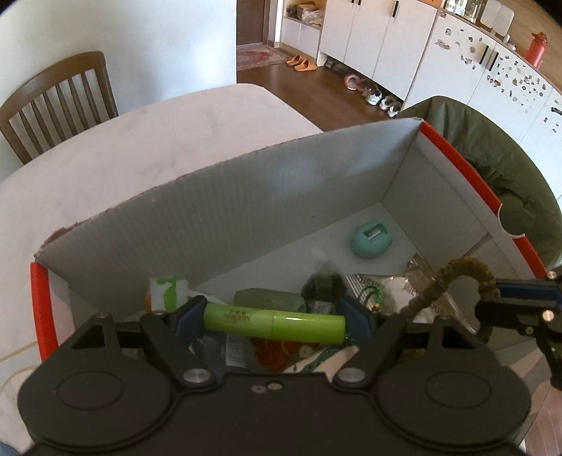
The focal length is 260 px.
1. what depth is the green tube at [274, 323] at
Use m. A rough figure will do.
0.14 metres
2. what depth is the open cardboard box at [246, 210] at
Use m. A rough figure will do.
0.16 metres
3. How far off is the green tube at [274, 323] from the pale counter at [140, 151] in m? A rough figure will do.
0.26 metres
